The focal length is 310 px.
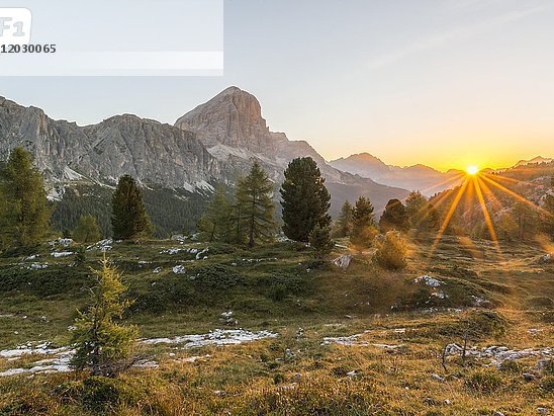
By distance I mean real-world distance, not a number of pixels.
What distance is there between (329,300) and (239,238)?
78.4 feet

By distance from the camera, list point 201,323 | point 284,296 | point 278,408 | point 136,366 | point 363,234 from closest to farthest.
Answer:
1. point 278,408
2. point 136,366
3. point 201,323
4. point 284,296
5. point 363,234

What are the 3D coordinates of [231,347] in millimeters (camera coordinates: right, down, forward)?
(-2412, 7362, 16610)

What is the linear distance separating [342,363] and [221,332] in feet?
34.8

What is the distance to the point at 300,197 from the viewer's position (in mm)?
45550

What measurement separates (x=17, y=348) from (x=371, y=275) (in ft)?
88.6

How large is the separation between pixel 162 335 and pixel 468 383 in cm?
1724

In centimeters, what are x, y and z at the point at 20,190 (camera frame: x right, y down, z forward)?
(-3583, -237, 4493)

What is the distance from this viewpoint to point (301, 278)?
3141cm

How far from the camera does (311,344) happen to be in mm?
16514

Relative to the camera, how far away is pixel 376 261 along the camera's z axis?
31.8 m

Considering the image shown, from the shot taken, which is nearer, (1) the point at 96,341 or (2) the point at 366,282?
(1) the point at 96,341

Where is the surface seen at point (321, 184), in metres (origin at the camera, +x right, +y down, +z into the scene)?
(6.91, -3.52, 47.93)

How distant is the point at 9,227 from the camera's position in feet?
148

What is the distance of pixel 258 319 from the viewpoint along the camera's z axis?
2496cm

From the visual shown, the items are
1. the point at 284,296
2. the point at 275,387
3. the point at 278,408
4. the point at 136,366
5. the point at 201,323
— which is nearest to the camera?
the point at 278,408

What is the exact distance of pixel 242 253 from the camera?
134 feet

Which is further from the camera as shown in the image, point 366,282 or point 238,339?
point 366,282

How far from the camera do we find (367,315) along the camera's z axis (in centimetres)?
2540

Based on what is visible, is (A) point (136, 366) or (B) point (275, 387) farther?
(A) point (136, 366)

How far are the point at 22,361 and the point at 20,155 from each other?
136ft

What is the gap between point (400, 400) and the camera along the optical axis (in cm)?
833

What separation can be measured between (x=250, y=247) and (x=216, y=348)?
30267 millimetres
